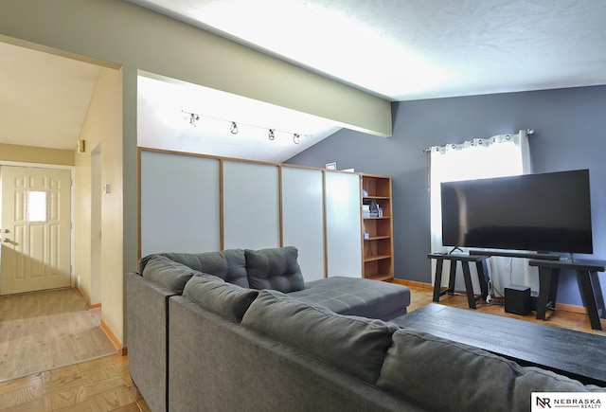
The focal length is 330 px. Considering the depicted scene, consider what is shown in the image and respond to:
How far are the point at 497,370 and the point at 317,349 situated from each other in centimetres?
45

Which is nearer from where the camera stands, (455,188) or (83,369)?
(83,369)

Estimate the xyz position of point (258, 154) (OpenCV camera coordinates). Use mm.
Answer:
(-886, -1029, 6672)

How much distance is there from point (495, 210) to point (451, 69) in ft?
5.58

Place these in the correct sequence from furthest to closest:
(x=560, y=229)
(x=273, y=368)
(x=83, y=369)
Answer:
1. (x=560, y=229)
2. (x=83, y=369)
3. (x=273, y=368)

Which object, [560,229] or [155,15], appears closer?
[155,15]

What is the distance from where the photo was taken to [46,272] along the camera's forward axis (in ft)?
16.3

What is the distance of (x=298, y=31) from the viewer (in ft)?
9.93

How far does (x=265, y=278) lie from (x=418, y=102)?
3851 mm

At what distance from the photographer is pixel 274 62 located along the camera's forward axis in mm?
3744

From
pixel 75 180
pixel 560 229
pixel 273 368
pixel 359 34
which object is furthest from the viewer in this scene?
pixel 75 180

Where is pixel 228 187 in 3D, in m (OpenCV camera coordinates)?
(-0.77, -0.20, 3.46)

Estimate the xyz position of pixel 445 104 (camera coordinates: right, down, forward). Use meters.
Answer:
(2.08, -1.48, 4.84)

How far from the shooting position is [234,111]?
5.00 m

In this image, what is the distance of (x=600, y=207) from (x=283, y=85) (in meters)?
3.73

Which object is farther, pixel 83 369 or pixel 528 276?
pixel 528 276

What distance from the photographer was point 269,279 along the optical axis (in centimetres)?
287

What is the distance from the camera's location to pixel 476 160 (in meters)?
4.52

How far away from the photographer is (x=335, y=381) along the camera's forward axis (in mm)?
823

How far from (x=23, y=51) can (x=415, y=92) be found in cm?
442

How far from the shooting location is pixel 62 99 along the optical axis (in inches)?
157

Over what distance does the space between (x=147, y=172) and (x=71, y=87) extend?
6.20 feet

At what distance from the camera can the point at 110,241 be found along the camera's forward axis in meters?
3.09
